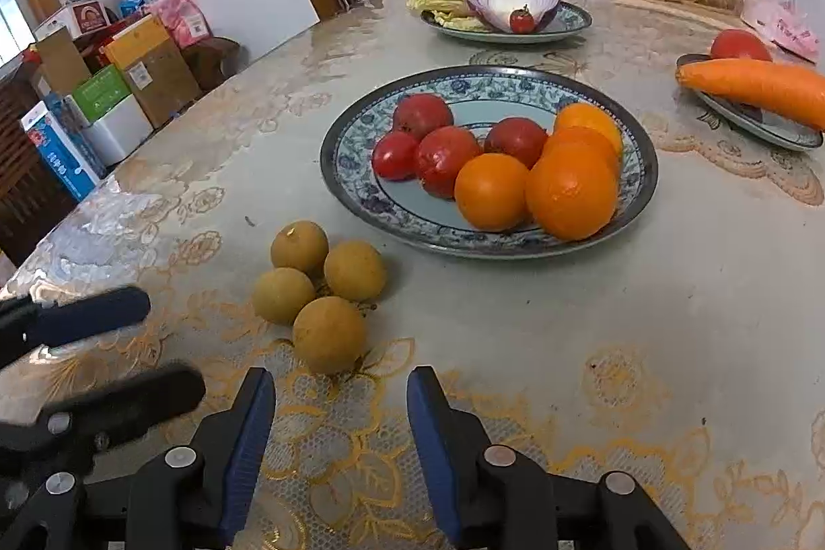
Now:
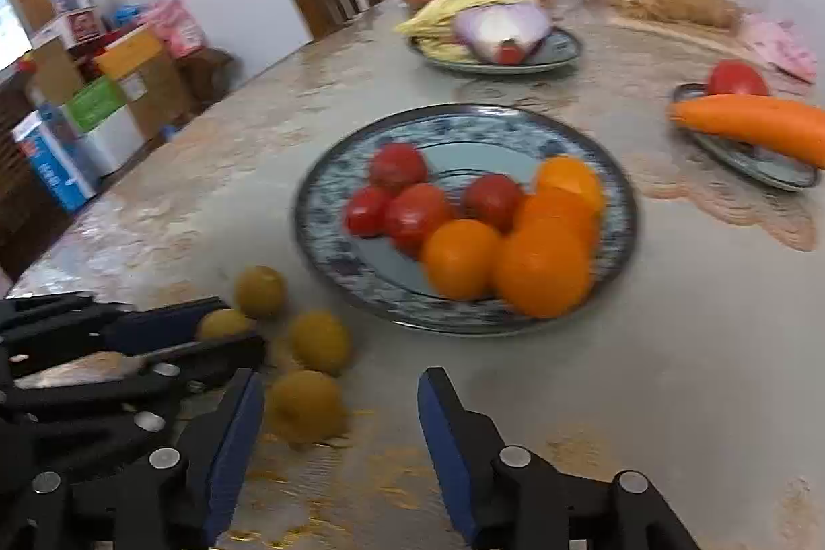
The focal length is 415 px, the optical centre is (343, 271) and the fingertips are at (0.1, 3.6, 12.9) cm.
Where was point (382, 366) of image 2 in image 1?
[420, 295]
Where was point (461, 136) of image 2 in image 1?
[480, 95]
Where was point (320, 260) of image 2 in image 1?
[353, 200]
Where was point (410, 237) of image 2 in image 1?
[440, 174]
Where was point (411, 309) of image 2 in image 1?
[445, 240]
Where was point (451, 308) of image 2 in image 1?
[484, 239]
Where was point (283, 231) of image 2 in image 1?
[313, 177]
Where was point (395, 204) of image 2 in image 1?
[424, 144]
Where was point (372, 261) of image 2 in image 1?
[403, 202]
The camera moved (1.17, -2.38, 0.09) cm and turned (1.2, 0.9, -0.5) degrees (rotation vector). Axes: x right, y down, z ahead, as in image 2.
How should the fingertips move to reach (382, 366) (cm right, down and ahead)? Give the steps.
Same point in image 1: (420, 295)
Lens distortion: small
Corrected for the turn = (420, 295) rotated by (-1.2, -0.9, 0.5) degrees = (413, 304)
Disparity in y = 304 - 366 = -62 px
Pixels from centre = 304 - 271 = 33 px
Depth = (focal length * move down - pixels from centre * move ahead) / disparity = (415 * (-2.38) - 33 * 0.09) / (-62) = (-987.7 - 2.97) / (-62) = -990.67 / (-62) = 16.0 cm
Right of the camera = (x - centre x) * depth / focal length = (382 - 343) * 16.0 / 415 = 1.5 cm
Down from the camera = (y - centre y) * depth / focal length = (366 - 271) * 16.0 / 415 = 3.7 cm
Offset = (right, down, depth) - fingertips = (1.5, 3.7, 16.0) - (0.1, 3.6, 12.9) = (1.4, 0.1, 3.1) cm
If I closed now, would that point be between the fingertips? no
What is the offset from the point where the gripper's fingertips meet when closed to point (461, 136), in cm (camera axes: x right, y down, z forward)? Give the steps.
Same point in image 1: (480, 95)
Lens distortion: too large to triangulate
Depth: about 24.5 cm
Right of the camera: about 7.5 cm
Down from the camera: about -8.5 cm
Offset = (right, down, depth) - fingertips = (7.5, -8.5, 24.5) - (0.1, 3.6, 12.9) = (7.4, -12.1, 11.6) cm
If I closed now, would that point be between the fingertips? no
